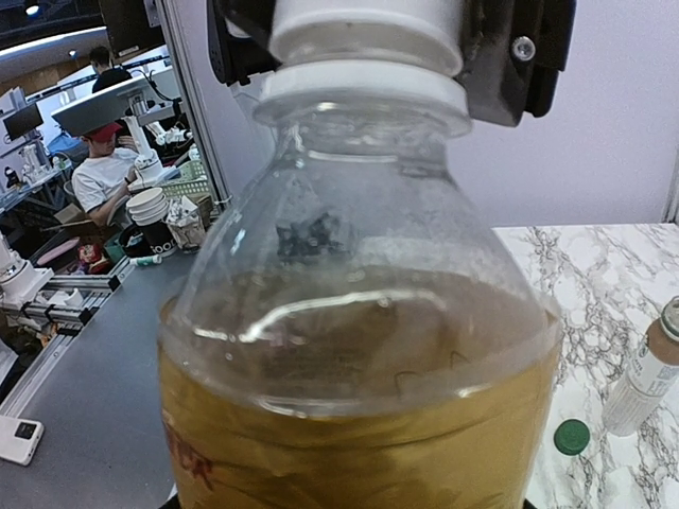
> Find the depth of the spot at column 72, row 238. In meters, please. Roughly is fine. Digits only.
2.33
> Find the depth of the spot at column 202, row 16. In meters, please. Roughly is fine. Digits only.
0.57
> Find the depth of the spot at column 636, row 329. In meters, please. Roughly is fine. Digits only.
0.38
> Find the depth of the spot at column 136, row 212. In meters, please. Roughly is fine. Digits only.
0.71
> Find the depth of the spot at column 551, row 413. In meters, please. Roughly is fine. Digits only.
0.33
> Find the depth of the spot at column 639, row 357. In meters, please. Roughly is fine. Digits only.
0.24
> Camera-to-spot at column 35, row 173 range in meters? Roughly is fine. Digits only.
2.24
